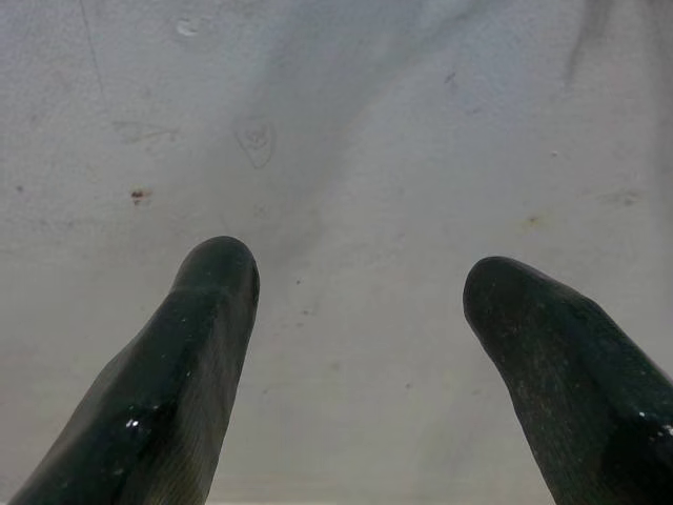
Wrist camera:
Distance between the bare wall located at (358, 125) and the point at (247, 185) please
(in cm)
It's about 10.2 cm.
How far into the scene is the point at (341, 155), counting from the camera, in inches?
I'd estimate 13.3 in.
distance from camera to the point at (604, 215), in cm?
The depth is 37.2 cm.
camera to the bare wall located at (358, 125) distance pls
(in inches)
It's 12.7 in away.
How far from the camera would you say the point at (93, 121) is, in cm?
Somewhere near 31.5 cm.
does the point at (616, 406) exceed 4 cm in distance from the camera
yes
